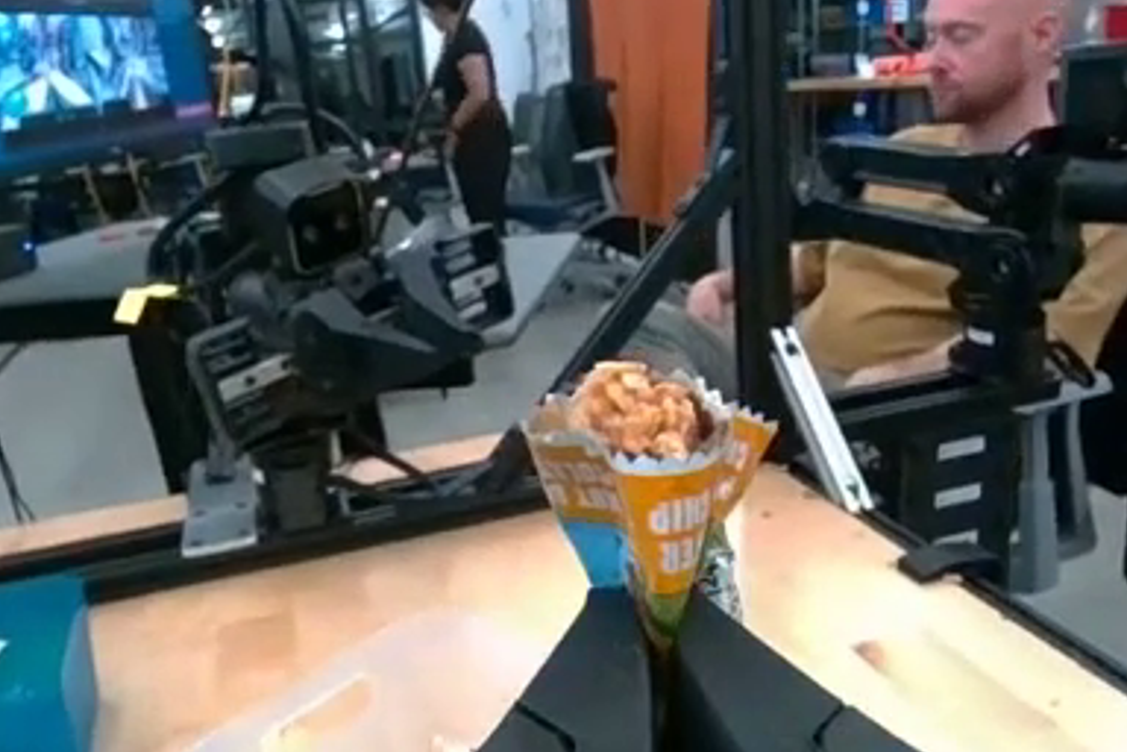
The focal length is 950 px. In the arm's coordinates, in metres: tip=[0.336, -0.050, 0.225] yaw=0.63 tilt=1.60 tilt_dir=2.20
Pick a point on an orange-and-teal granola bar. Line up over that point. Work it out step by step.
Orange-and-teal granola bar: pixel (650, 489)
Where the gripper would land: (635, 616)
Gap right in the picture ≈ 0.002 m
Gap up in the picture ≈ -0.010 m, ignoring height (the point only appears above the landing spot because of the viewpoint)
Picture right, in the arm's axes = (cos(yaw), sin(yaw)) = (cos(0.63), sin(0.63)) = (0.808, 0.589)
Picture up, in the arm's axes = (-sin(yaw), cos(yaw)) = (-0.589, 0.808)
Move = gap right × picture right + gap up × picture up = 0.002 × (0.808, 0.589) + (-0.010) × (-0.589, 0.808) = (0.008, -0.007) m
New position = tip + move = (0.336, -0.050) + (0.008, -0.007) = (0.344, -0.057) m
Distance to move = √(0.008² + (-0.007)²) = 0.011 m
Already lined up (within 0.02 m)? 0.011 < 0.02, so yes
